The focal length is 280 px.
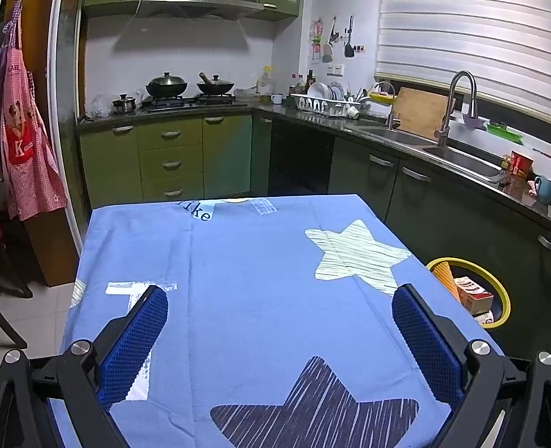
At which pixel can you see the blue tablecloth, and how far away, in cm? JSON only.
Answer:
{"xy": [257, 276], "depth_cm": 45.1}

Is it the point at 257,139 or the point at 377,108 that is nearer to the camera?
the point at 377,108

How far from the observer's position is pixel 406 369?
0.297 m

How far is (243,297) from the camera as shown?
0.407 meters

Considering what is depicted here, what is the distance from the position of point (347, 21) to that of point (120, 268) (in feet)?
7.264

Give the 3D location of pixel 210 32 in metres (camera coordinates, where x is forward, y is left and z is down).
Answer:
(1.981, 0.580, -1.682)

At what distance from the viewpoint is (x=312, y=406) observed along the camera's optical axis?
0.258 meters

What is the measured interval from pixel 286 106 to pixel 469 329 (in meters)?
2.134

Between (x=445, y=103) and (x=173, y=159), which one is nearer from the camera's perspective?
(x=445, y=103)

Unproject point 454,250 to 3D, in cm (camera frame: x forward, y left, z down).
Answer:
(92.8, -70.1, 11.1)

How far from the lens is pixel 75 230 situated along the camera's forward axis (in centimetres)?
116.5

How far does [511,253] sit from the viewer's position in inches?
28.01

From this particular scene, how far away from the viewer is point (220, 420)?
0.236 m

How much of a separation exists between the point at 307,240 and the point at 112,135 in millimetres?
1613

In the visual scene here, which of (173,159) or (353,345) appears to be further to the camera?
(173,159)

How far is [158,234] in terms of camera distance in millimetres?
531

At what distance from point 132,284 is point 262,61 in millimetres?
2583

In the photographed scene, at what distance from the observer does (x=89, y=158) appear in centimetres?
150.9
